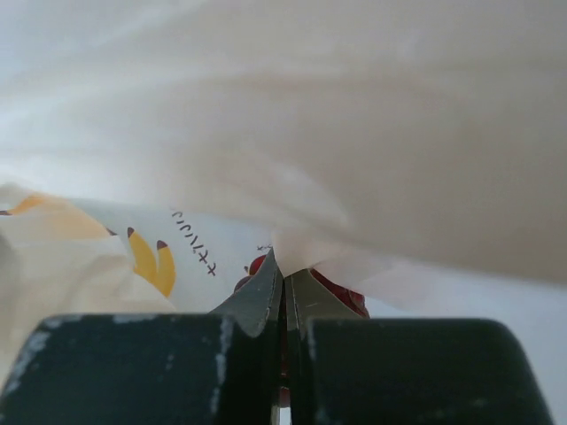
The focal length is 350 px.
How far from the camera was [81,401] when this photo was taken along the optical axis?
45 mm
